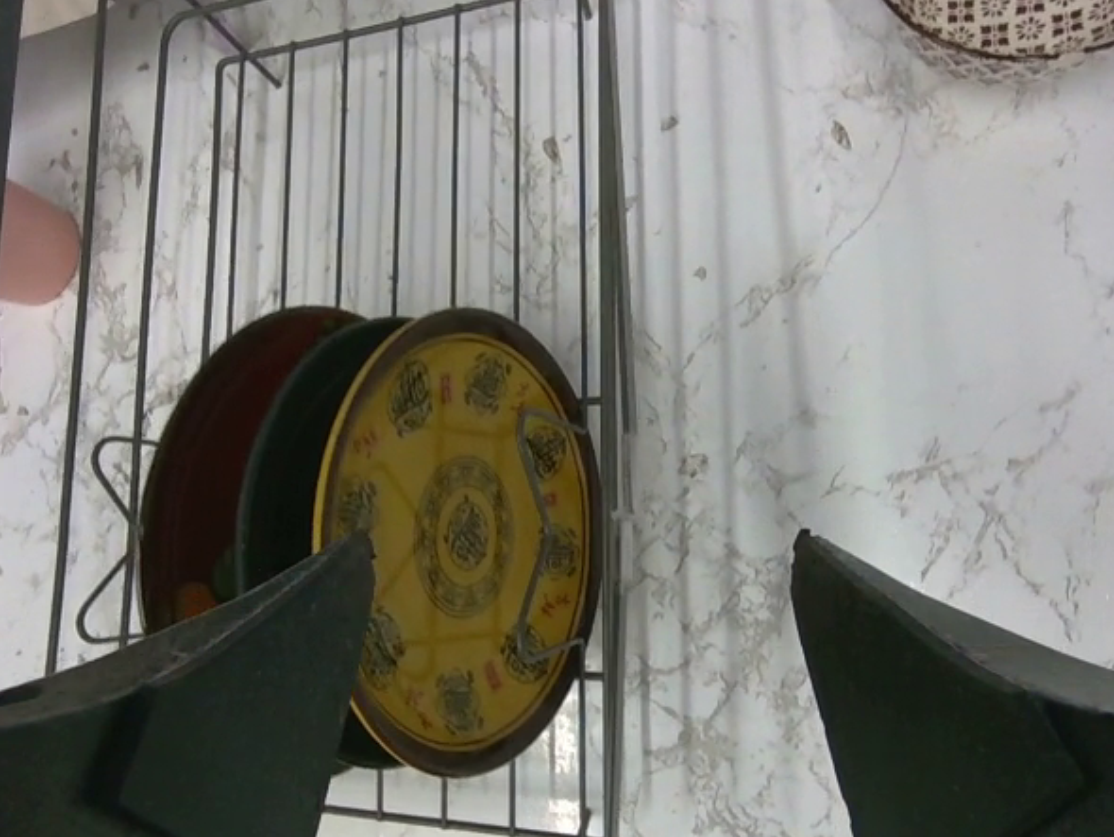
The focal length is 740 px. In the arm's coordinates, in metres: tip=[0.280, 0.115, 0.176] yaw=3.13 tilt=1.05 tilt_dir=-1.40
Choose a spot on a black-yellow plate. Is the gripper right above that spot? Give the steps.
Black-yellow plate: pixel (423, 469)
Spot straight below the gripper: (704, 560)
Gap right in the picture ≈ -0.073 m
Gap up in the picture ≈ 0.029 m
Picture right, in the arm's axes = (cos(yaw), sin(yaw)) = (cos(3.13), sin(3.13)) = (-1.000, 0.012)
Picture up, in the arm's axes = (-sin(yaw), cos(yaw)) = (-0.012, -1.000)
Move = gap right × picture right + gap up × picture up = -0.073 × (-1.000, 0.012) + 0.029 × (-0.012, -1.000) = (0.073, -0.030) m
Target = tip + move = (0.280, 0.115) + (0.073, -0.030) = (0.353, 0.085) m
Distance to move = √(0.073² + (-0.030)²) = 0.079 m
Lined up (within 0.02 m)? 0.079 ≥ 0.02, so no
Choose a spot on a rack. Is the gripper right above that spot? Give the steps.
Rack: pixel (410, 165)
Spot straight below the gripper: (704, 560)
Gap right in the picture ≈ -0.138 m
Gap up in the picture ≈ 0.195 m
Picture right, in the arm's axes = (cos(yaw), sin(yaw)) = (cos(3.13), sin(3.13)) = (-1.000, 0.012)
Picture up, in the arm's axes = (-sin(yaw), cos(yaw)) = (-0.012, -1.000)
Move = gap right × picture right + gap up × picture up = -0.138 × (-1.000, 0.012) + 0.195 × (-0.012, -1.000) = (0.136, -0.197) m
Target = tip + move = (0.280, 0.115) + (0.136, -0.197) = (0.416, -0.082) m
Distance to move = √(0.136² + (-0.197)²) = 0.239 m
Lined up (within 0.02 m)? 0.239 ≥ 0.02, so no
